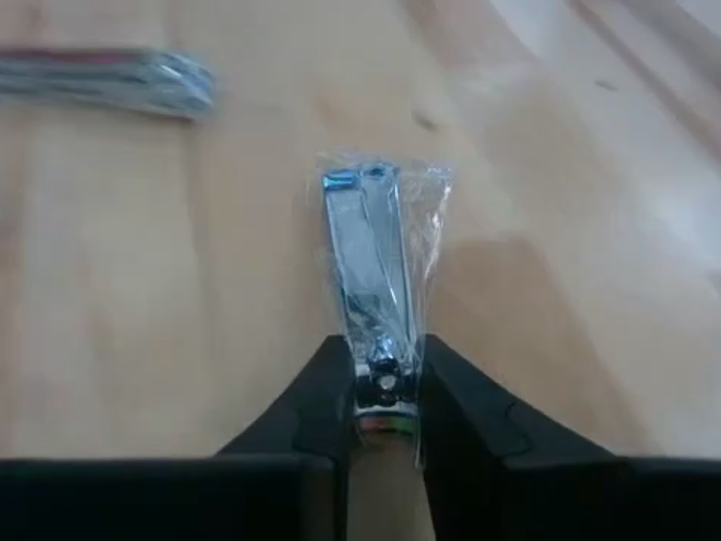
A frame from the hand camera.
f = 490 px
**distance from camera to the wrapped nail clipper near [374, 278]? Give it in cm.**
11.0 cm

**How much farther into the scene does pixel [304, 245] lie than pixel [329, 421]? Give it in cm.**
5.2 cm

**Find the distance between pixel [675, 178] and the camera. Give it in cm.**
14.9 cm

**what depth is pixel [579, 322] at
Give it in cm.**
11.8 cm

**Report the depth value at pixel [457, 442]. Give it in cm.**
7.2 cm

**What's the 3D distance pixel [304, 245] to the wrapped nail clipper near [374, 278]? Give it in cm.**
2.0 cm

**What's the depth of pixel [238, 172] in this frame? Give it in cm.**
12.9 cm

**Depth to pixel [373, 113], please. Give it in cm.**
15.1 cm

